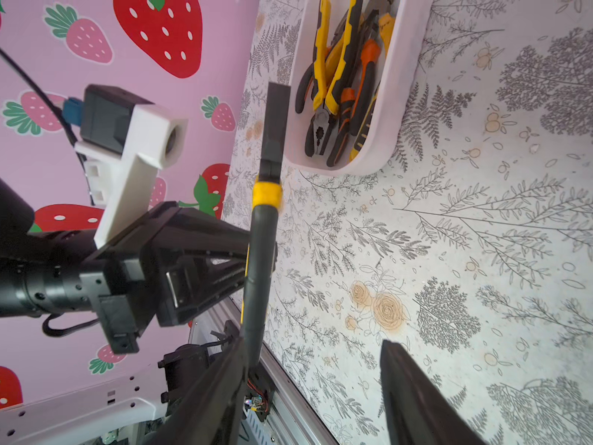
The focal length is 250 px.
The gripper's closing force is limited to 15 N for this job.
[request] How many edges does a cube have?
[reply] A cube has 12 edges.
[request] Depth reading at the point at (278, 404)? Measure in millimetres. Tell me briefly.
[reply] Somewhere near 428 mm.
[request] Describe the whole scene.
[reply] A black robot arm with a white camera-like part on it holds a long dark object with a yellow band above a table with a printed plant pattern. A white container of pliers and other hand tools with yellow, black and orange handles sits near the top. On the left is a pink surface printed with strawberries, and dark gripper fingers show at the bottom edge.
[request] Distance from the white storage box @ (402, 96) to the point at (513, 105)? Measure in millimetres. Tell me briefly.
[reply] The distance is about 97 mm.
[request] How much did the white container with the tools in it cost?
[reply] Can't tell from the photo.
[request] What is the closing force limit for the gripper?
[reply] The closing force is limited to 15 N.
[request] From where this photo was taken, how far away is the white storage box @ (402, 96)? Measure in millimetres. Tell me briefly.
[reply] Somewhere near 258 mm.
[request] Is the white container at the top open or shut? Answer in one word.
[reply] Open
